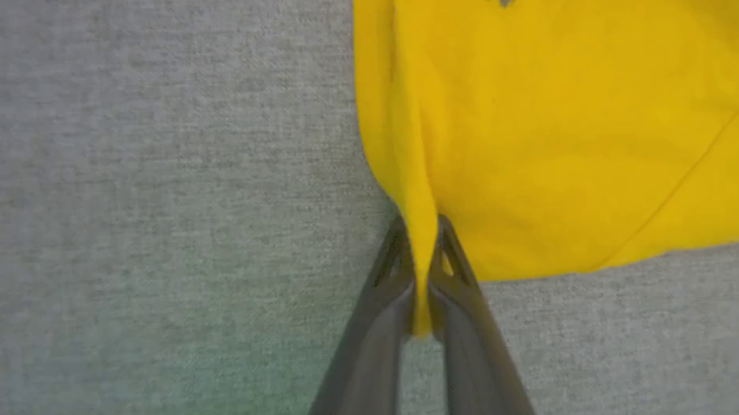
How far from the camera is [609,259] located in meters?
0.093

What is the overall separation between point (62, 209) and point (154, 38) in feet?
0.148

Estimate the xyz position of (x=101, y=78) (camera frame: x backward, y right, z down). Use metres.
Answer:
(-0.094, -0.063, -0.030)

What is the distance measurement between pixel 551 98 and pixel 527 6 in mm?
25

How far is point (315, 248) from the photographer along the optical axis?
0.305 feet

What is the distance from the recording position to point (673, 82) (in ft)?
0.310

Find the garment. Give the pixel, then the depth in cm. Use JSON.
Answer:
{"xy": [615, 111], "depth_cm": 9.4}

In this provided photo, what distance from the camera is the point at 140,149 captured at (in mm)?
94

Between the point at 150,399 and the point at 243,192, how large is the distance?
0.174ft

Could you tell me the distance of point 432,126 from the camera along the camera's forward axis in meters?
0.094

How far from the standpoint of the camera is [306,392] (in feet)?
0.306

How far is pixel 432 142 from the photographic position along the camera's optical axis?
0.094 meters

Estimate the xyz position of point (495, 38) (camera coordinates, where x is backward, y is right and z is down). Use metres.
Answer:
(-0.094, 0.032, -0.044)

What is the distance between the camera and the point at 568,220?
0.092m

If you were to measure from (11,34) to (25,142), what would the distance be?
2.7cm
